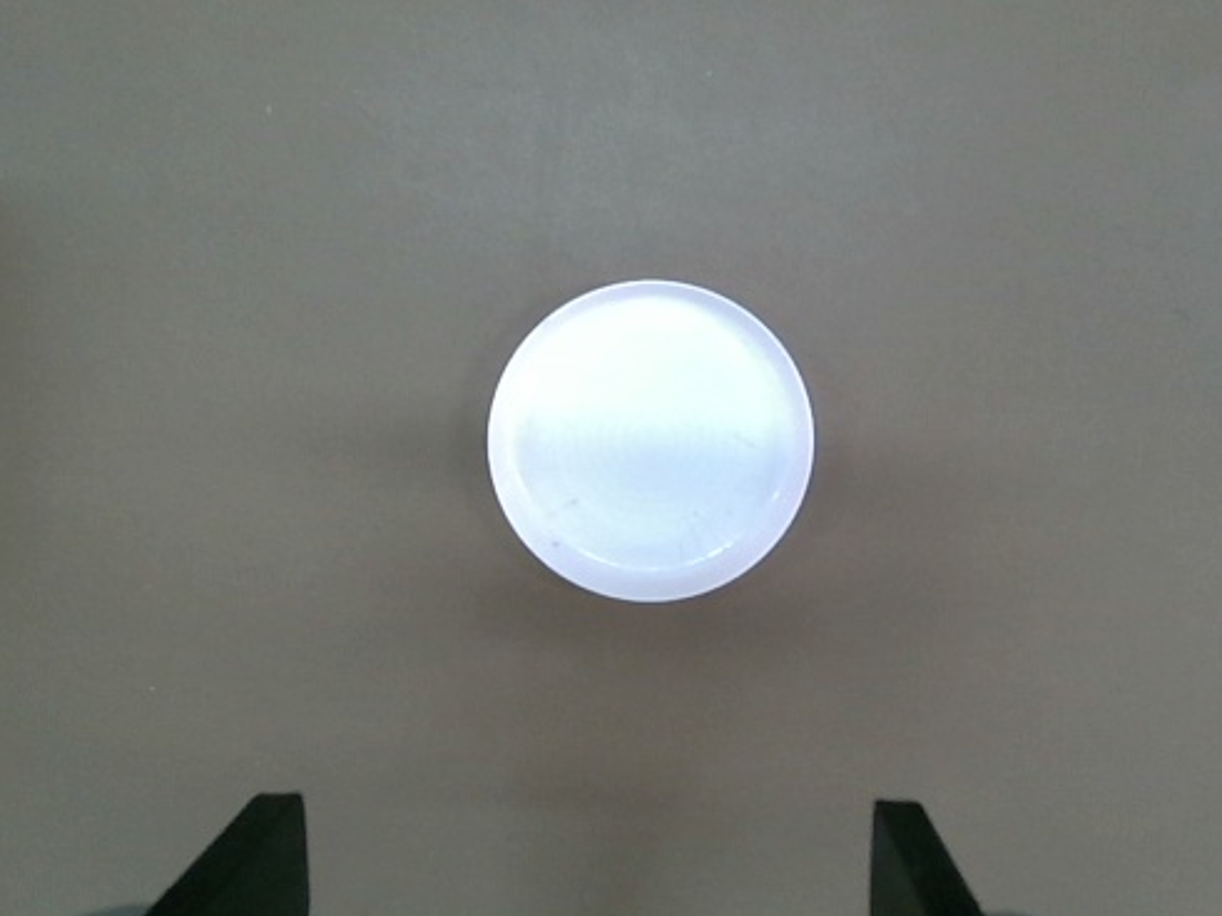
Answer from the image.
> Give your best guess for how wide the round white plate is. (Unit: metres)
The round white plate is approximately 0.185 m in width.
